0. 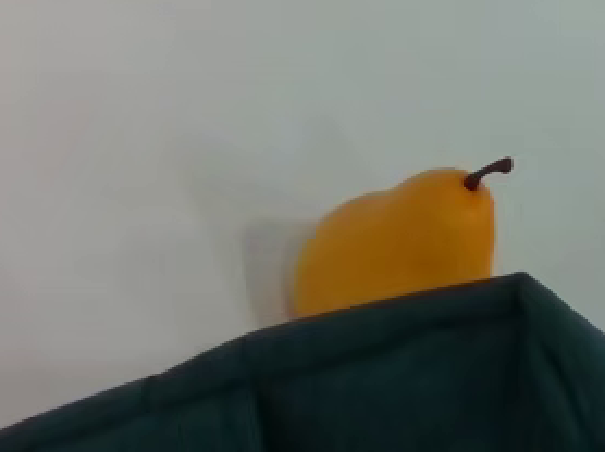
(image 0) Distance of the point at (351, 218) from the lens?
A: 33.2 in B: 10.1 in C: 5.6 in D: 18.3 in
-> D
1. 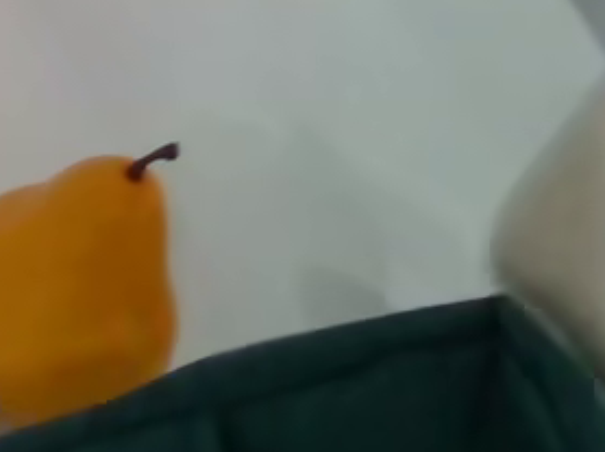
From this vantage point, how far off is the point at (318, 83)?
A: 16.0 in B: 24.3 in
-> B
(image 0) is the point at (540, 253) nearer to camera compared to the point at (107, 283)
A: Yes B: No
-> B
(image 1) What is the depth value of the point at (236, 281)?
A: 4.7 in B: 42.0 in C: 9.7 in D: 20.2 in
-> D
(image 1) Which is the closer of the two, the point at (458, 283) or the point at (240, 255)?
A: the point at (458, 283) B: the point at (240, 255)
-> B
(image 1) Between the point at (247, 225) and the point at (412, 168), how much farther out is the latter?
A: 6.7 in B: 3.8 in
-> B
